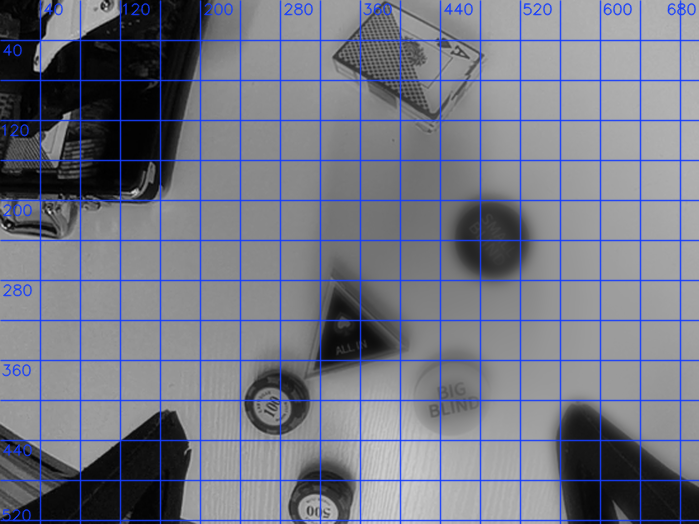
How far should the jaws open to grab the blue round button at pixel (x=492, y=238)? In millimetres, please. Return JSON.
{"answer_mm": 51}
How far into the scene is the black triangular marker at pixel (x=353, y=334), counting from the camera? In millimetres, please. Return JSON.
{"answer_mm": 274}
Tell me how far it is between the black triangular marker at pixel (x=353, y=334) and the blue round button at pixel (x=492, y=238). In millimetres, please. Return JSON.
{"answer_mm": 110}
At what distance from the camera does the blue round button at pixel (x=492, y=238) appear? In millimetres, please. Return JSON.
{"answer_mm": 280}
